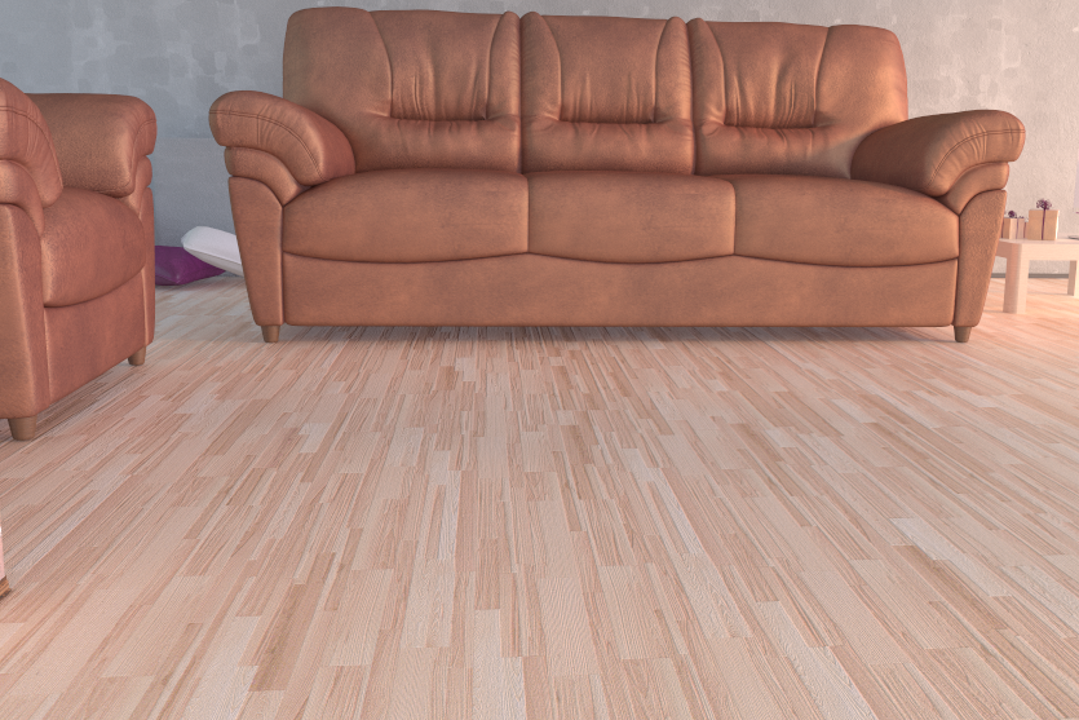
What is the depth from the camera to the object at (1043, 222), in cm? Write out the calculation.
Edge pixels: (1042, 198), (1042, 239)
True span parallel to the image plane ≈ 14.5 cm
Span in the image = 239 − 198 = 41 px
Focal length ≈ 1150 px
Distance from the camera = focal length × true span / span in the image = 1150 × 14.5 / 41 = 406.7 cm
